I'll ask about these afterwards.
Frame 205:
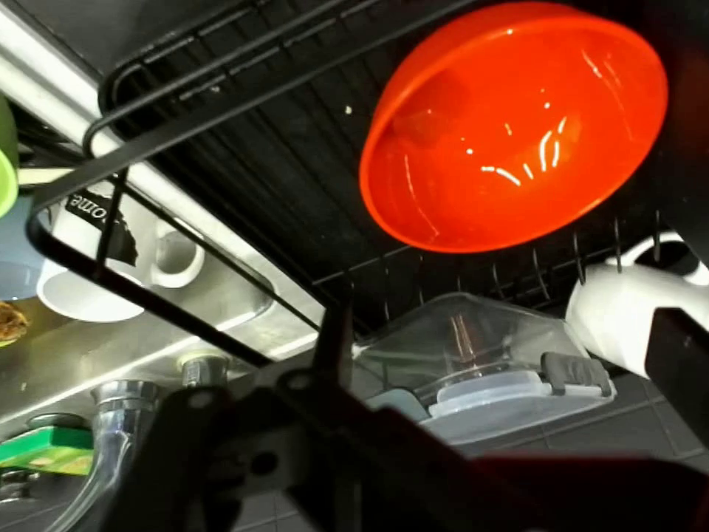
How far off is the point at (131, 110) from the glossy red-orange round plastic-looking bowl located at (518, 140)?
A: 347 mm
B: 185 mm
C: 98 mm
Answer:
B
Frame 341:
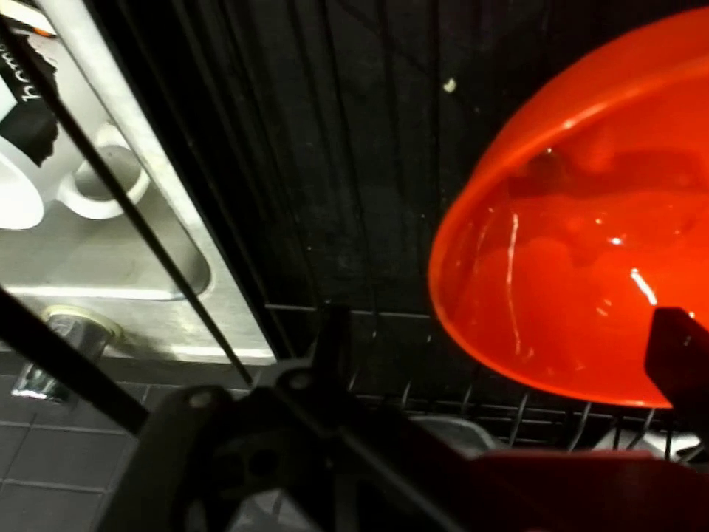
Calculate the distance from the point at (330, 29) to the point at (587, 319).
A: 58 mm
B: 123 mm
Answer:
B
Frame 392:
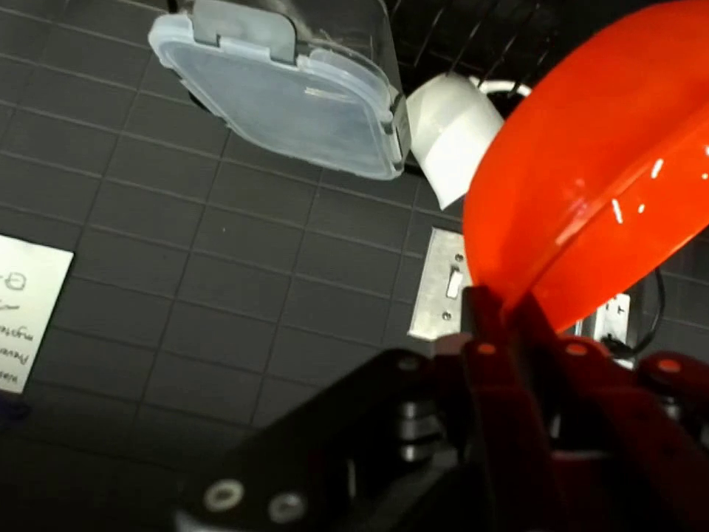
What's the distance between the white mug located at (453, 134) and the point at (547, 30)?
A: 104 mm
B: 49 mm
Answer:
A
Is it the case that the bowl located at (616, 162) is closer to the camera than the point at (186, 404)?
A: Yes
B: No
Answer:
A
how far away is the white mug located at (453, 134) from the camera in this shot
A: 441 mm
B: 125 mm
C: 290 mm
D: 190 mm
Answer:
A
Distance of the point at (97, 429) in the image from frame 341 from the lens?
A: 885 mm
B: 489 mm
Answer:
B
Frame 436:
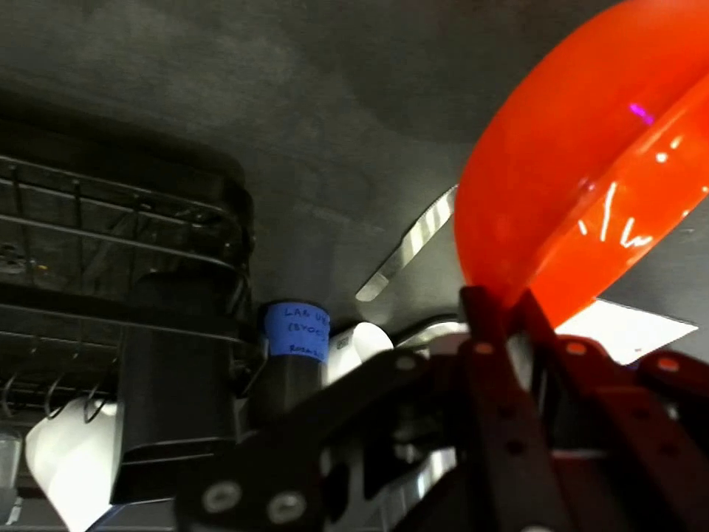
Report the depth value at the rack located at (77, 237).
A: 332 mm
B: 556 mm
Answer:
A
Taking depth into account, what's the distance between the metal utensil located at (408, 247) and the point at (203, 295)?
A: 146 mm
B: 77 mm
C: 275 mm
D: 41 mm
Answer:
A
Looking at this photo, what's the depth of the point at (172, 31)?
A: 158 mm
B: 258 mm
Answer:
B
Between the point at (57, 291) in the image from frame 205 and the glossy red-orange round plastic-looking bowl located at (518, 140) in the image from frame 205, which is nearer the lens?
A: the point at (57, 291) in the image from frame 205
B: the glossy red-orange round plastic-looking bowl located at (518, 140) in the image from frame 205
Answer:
B
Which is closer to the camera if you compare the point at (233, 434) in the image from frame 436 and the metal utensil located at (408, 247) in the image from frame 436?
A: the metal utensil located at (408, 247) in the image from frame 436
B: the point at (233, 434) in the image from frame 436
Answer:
B
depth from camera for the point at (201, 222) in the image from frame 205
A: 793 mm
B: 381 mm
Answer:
B
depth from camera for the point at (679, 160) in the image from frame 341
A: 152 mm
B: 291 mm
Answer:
A
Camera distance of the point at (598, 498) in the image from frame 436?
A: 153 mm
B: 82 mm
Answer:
B
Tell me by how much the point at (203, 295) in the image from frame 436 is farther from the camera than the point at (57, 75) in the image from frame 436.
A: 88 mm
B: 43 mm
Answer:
B
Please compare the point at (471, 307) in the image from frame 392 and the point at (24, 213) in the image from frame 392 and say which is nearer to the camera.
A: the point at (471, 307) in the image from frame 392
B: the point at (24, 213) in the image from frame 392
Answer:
A
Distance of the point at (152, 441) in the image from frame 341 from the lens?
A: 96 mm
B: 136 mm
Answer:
A
